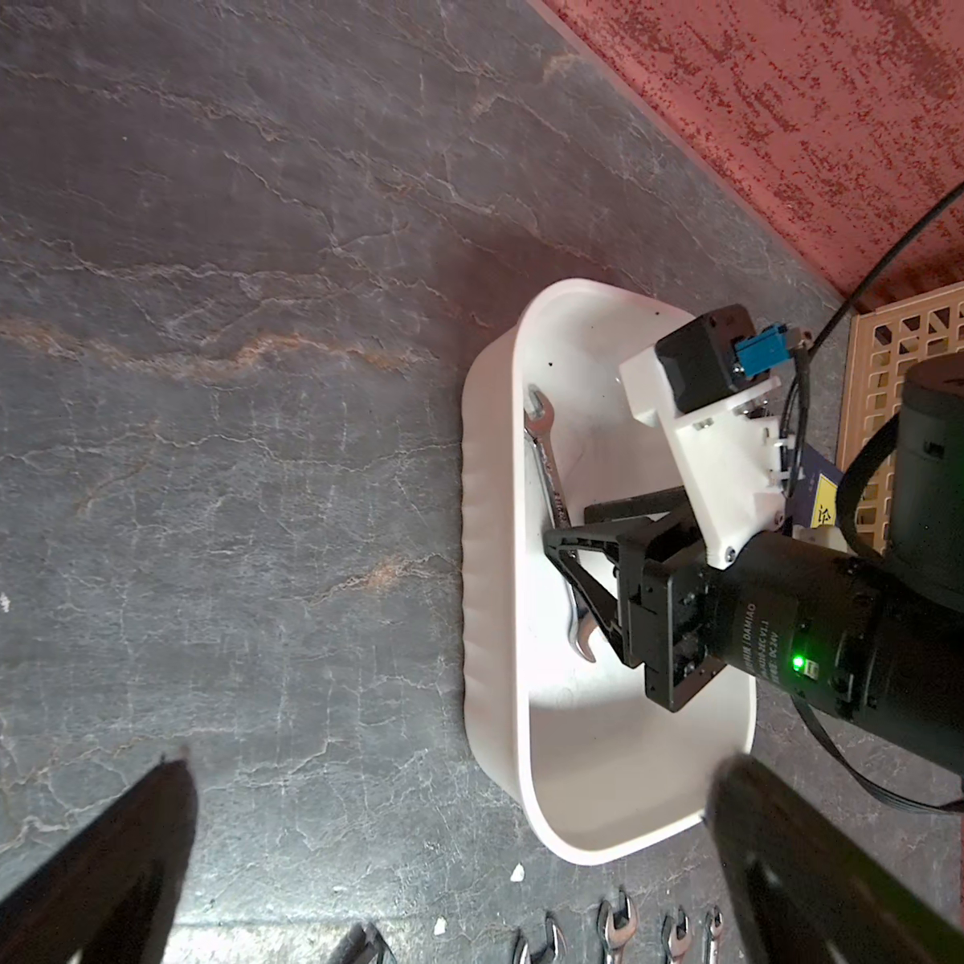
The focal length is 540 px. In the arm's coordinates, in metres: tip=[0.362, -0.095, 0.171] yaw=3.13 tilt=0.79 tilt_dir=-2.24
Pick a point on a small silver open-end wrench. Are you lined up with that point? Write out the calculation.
Small silver open-end wrench: at (537, 413)
Going straight down, the gripper lands at: (255, 647)
Gap right in the picture ≈ 0.154 m
Gap up in the picture ≈ 0.114 m
Picture right, in the arm's axes = (cos(yaw), sin(yaw)) = (cos(3.13), sin(3.13)) = (-1.000, 0.012)
Picture up, in the arm's axes = (-sin(yaw), cos(yaw)) = (-0.012, -1.000)
Move = gap right × picture right + gap up × picture up = 0.154 × (-1.000, 0.012) + 0.114 × (-0.012, -1.000) = (-0.155, -0.112) m
New position = tip + move = (0.362, -0.095) + (-0.155, -0.112) = (0.207, -0.207) m
Distance to move = √((-0.155)² + (-0.112)²) = 0.191 m
Lined up (within 0.02 m)? 0.191 ≥ 0.02, so no
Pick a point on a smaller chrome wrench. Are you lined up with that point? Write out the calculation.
Smaller chrome wrench: at (618, 921)
Going straight down, the gripper lands at: (255, 647)
Gap right in the picture ≈ 0.213 m
Gap up in the picture ≈ -0.168 m
Picture right, in the arm's axes = (cos(yaw), sin(yaw)) = (cos(3.13), sin(3.13)) = (-1.000, 0.012)
Picture up, in the arm's axes = (-sin(yaw), cos(yaw)) = (-0.012, -1.000)
Move = gap right × picture right + gap up × picture up = 0.213 × (-1.000, 0.012) + (-0.168) × (-0.012, -1.000) = (-0.211, 0.171) m
New position = tip + move = (0.362, -0.095) + (-0.211, 0.171) = (0.151, 0.076) m
Distance to move = √((-0.211)² + 0.171²) = 0.272 m
Lined up (within 0.02 m)? 0.272 ≥ 0.02, so no
